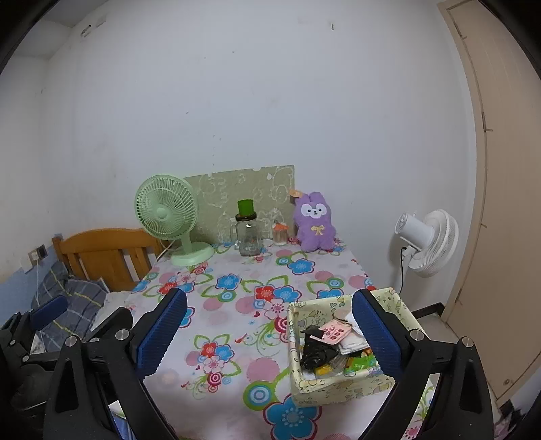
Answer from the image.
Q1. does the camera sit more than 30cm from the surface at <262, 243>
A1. yes

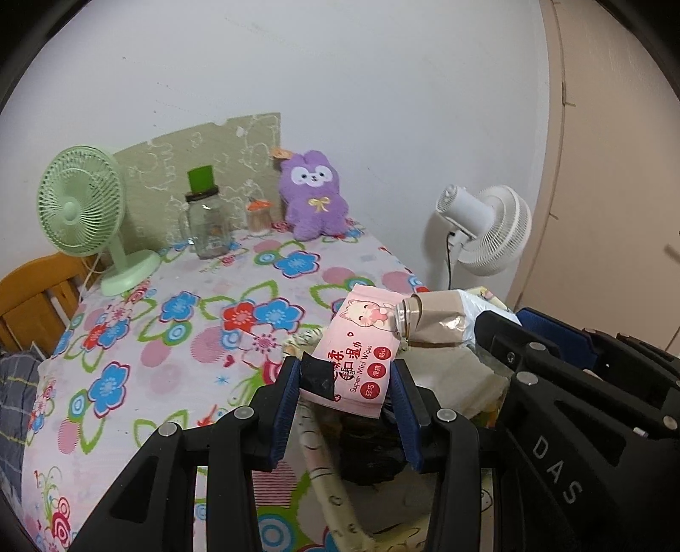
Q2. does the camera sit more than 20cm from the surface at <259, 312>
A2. yes

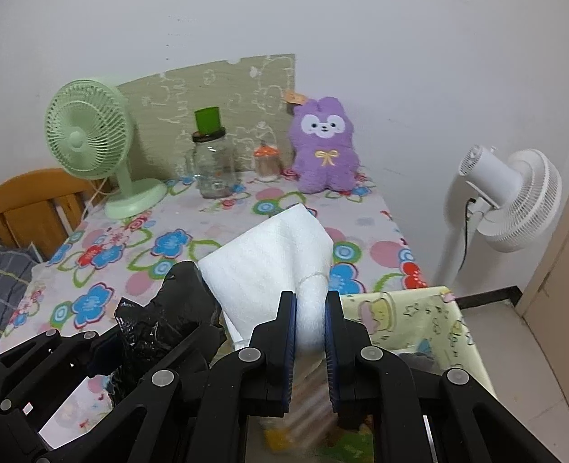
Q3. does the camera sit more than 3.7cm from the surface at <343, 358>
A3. yes

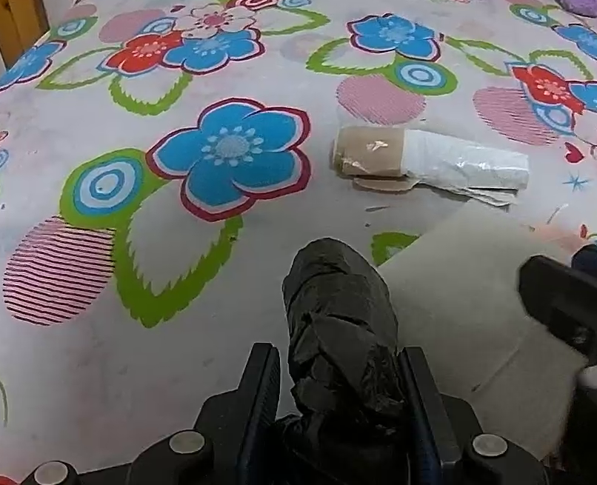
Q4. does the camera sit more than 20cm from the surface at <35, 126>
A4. yes

